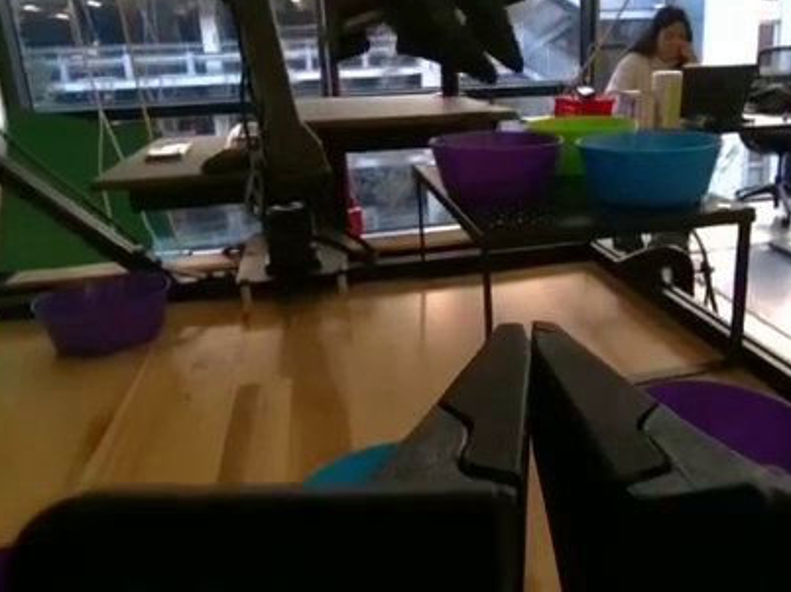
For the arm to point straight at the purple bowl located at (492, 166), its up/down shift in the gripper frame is 71mm down.
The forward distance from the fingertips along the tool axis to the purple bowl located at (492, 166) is 417mm.
